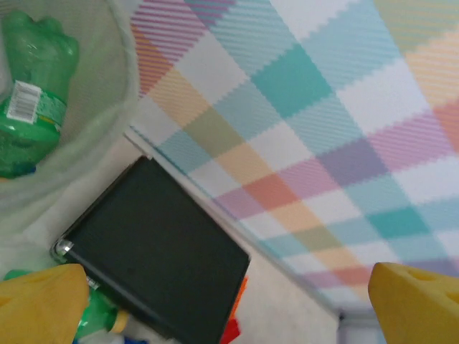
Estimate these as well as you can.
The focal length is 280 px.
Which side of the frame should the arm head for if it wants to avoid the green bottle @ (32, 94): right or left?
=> Right.
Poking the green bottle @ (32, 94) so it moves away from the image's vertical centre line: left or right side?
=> Right.
